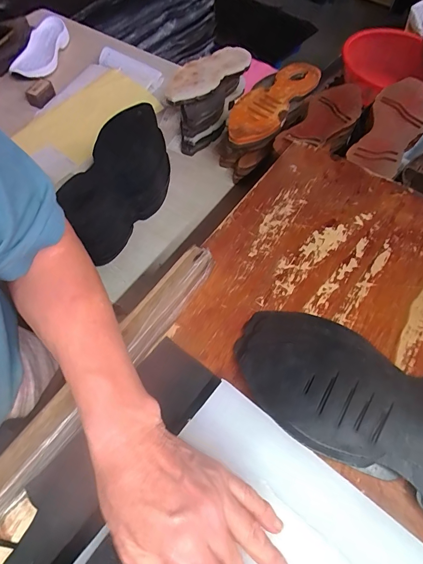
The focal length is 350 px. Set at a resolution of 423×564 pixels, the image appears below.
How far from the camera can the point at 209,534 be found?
9.36 inches

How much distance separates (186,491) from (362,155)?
24.76 inches

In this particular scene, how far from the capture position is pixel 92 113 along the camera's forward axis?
966 millimetres

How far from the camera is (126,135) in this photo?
661mm

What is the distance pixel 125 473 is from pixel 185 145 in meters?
0.730

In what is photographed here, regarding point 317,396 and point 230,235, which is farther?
point 230,235

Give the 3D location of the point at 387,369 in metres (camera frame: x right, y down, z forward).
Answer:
(0.186, 0.093, 0.373)

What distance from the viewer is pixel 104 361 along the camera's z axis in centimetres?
29.5

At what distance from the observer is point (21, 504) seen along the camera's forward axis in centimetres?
33.5

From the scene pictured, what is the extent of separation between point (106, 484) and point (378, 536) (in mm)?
232

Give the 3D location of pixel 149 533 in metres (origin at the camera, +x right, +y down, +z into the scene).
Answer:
(-0.041, 0.166, 0.231)

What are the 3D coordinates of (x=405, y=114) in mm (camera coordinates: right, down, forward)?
(397, -343, 720)

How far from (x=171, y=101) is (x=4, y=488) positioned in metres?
0.742

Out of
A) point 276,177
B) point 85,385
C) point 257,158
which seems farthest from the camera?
point 257,158

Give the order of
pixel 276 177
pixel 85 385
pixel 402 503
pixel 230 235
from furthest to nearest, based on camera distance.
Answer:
1. pixel 276 177
2. pixel 230 235
3. pixel 402 503
4. pixel 85 385

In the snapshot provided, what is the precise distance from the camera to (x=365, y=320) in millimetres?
426

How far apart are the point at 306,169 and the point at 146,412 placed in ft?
1.421

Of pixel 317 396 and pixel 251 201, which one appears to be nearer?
pixel 317 396

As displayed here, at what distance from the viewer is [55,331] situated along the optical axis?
0.306 meters

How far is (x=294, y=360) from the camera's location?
37.3 cm

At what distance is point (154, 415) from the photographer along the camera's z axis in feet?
0.926

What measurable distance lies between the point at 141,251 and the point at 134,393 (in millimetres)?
447

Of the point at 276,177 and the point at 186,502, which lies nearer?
the point at 186,502
